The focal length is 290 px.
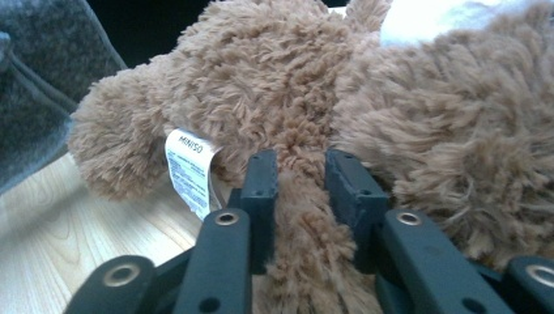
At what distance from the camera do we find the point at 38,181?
0.341 m

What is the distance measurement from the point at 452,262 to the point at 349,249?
26mm

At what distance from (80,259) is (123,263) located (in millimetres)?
205

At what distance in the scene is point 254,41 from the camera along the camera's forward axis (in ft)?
0.515

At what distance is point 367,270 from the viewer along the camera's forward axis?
0.246 ft

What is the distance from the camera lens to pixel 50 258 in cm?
22.9

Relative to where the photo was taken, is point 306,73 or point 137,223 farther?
point 137,223

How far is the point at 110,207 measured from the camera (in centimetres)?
25.6

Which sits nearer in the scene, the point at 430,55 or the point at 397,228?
the point at 397,228

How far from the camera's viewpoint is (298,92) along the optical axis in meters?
0.131

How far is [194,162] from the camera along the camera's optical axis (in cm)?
14.7

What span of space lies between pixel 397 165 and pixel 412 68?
0.104ft

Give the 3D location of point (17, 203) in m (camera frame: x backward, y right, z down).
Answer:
(-0.314, -0.288, 0.052)

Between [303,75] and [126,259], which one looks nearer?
[126,259]

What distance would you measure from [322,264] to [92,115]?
197mm

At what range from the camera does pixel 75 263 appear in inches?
8.52

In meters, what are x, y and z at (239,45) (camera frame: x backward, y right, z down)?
(-0.158, -0.020, -0.062)

